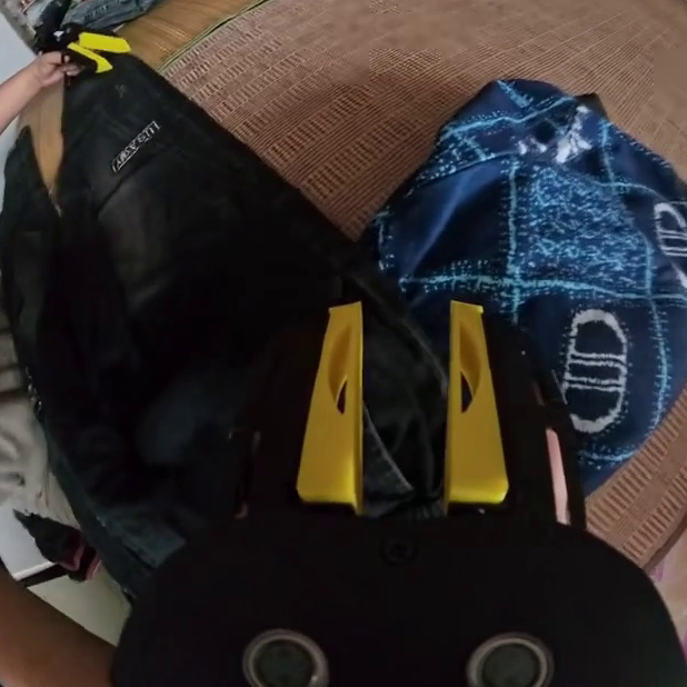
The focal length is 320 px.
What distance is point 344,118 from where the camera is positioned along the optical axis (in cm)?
32.6

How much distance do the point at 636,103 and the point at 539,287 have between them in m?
0.424

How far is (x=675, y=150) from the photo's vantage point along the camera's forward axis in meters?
0.222

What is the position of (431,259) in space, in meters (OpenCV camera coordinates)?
(0.063, -0.061, 0.219)

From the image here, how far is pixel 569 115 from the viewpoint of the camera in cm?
20.6

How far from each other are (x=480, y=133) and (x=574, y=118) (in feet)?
0.403

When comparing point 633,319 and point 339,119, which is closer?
point 633,319

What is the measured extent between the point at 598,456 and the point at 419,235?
0.687 ft

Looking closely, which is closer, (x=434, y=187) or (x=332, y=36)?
(x=434, y=187)

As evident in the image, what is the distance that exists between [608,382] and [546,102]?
277 millimetres

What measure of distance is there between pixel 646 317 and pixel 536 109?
22.4cm

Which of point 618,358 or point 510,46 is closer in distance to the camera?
point 618,358

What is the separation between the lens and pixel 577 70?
10.64 inches

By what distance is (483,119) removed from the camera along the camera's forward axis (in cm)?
21.0

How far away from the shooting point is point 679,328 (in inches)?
6.36

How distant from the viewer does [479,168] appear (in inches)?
8.12

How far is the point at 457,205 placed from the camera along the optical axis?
0.214 m

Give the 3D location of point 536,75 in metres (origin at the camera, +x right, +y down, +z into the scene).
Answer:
(0.255, -0.381, 0.288)

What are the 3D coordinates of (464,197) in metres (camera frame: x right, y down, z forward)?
(0.089, -0.111, 0.212)

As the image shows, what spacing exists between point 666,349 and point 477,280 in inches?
6.67

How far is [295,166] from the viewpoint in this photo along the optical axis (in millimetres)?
322
